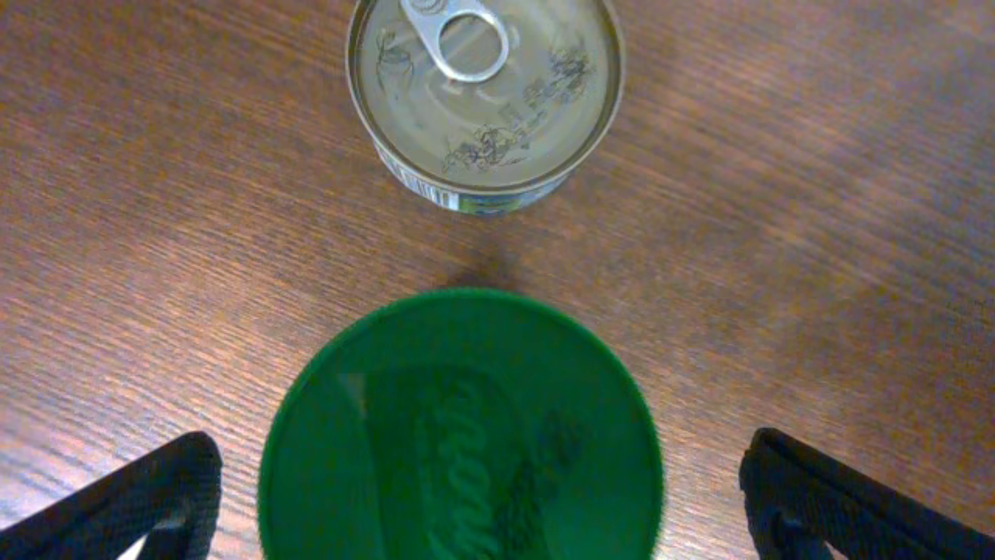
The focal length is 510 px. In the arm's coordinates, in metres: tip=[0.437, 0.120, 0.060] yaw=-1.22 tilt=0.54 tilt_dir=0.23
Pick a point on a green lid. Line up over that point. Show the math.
Green lid: pixel (460, 444)
Where the gripper would land: (493, 459)
Gap right in the image ≈ -0.006 m
Gap up in the image ≈ 0.007 m
Image right, in the arm's axes = (cos(yaw), sin(yaw)) = (cos(-1.22), sin(-1.22)) = (0.344, -0.939)
Image up, in the arm's axes = (-sin(yaw), cos(yaw)) = (0.939, 0.344)
Move = gap right · image right + gap up · image up = -0.006 · (0.344, -0.939) + 0.007 · (0.939, 0.344) = (0.005, 0.008) m
Target = tip + move = (0.437, 0.120) + (0.005, 0.008) = (0.442, 0.128) m
Length of the move = √(0.005² + 0.008²) = 0.009 m
Lined up to begin with (within 0.02 m)? 0.009 < 0.02, so yes
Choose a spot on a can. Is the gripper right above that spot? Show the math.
Can: pixel (488, 77)
Where the gripper would land: (493, 459)
Gap right in the image ≈ 0.000 m
Gap up in the image ≈ 0.094 m
Image right, in the arm's axes = (cos(yaw), sin(yaw)) = (cos(-1.22), sin(-1.22)) = (0.344, -0.939)
Image up, in the arm's axes = (-sin(yaw), cos(yaw)) = (0.939, 0.344)
Move = gap right · image right + gap up · image up = 0.000 · (0.344, -0.939) + 0.094 · (0.939, 0.344) = (0.088, 0.032) m
Target = tip + move = (0.437, 0.120) + (0.088, 0.032) = (0.525, 0.152) m
Length of the move = √(0.088² + 0.032²) = 0.094 m
Lined up (within 0.02 m)? 0.094 ≥ 0.02, so no
